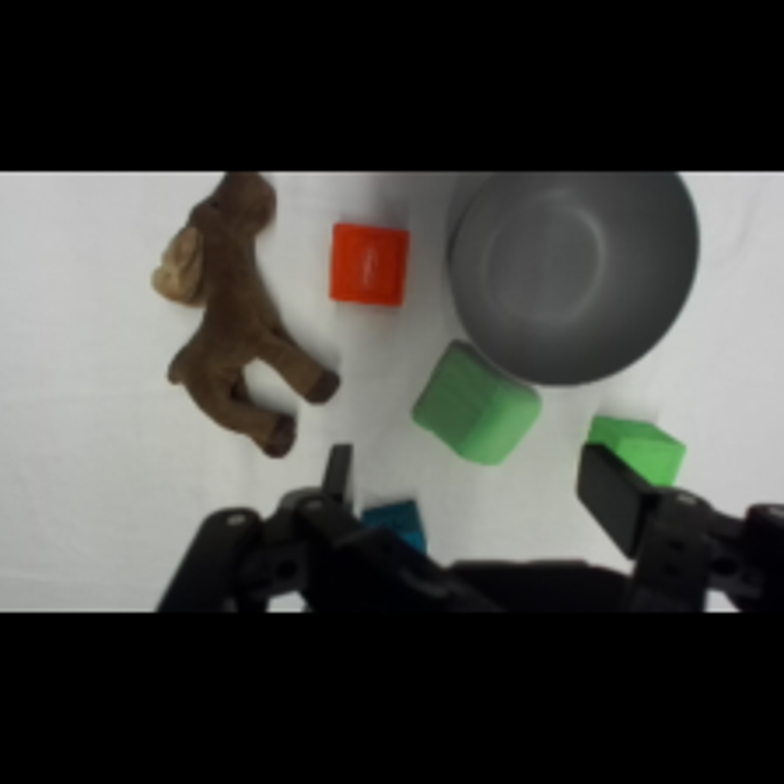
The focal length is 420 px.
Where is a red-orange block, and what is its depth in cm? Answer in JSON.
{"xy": [369, 264], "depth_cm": 31.3}
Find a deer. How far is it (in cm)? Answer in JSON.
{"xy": [239, 316], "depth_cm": 32.1}
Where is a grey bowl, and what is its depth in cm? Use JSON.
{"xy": [568, 271], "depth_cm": 35.7}
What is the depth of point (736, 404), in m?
0.396
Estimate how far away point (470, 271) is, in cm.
34.5
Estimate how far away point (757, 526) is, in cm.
10.2
